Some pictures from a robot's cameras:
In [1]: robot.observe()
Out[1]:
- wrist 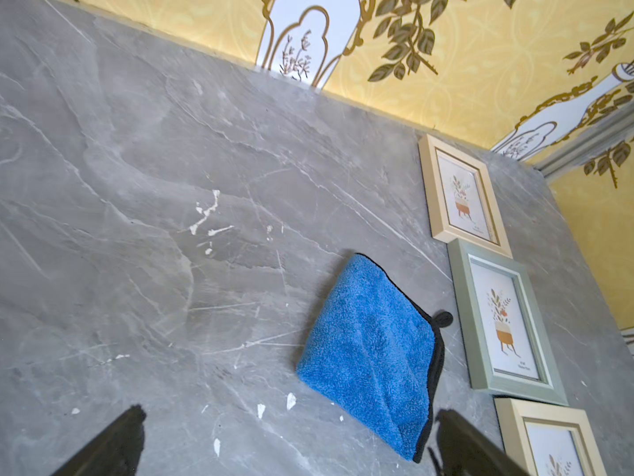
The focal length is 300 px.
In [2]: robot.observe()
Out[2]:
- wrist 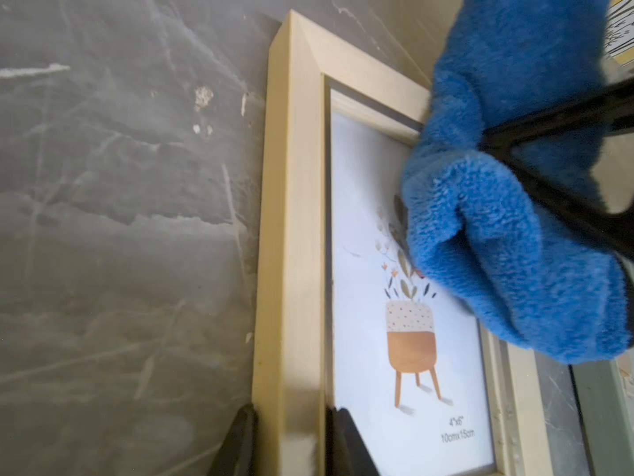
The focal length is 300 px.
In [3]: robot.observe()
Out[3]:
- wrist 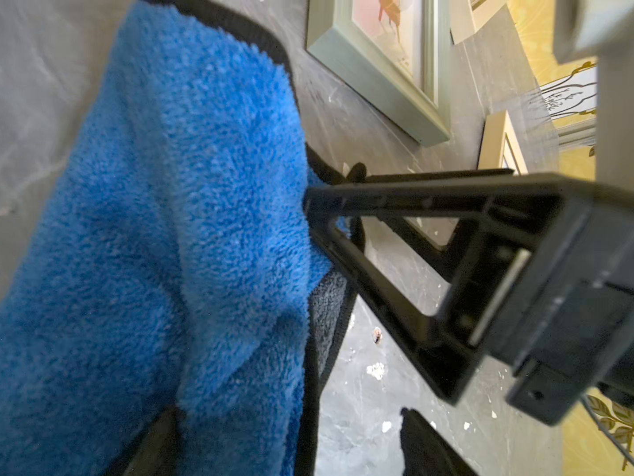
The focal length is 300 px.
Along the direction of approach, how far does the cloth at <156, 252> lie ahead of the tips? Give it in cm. around 2.5 cm
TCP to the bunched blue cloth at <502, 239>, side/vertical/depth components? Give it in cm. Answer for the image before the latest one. 7.9 cm right; 4.6 cm up; 3.6 cm forward
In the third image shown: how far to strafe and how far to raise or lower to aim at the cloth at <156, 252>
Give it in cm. 4.2 cm left; 4.6 cm up
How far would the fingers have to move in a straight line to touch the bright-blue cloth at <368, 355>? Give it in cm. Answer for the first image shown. around 22.3 cm
